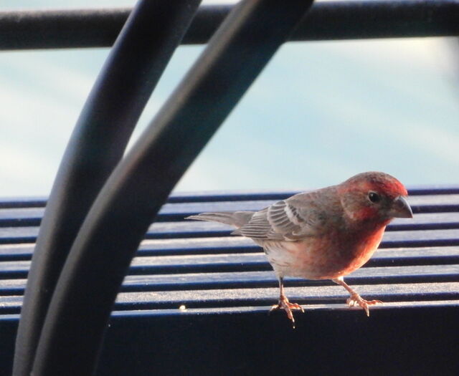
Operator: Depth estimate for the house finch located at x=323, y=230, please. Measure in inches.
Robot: Estimated at 26.9 in.
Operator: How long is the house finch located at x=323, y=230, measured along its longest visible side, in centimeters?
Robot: 12.8 cm.
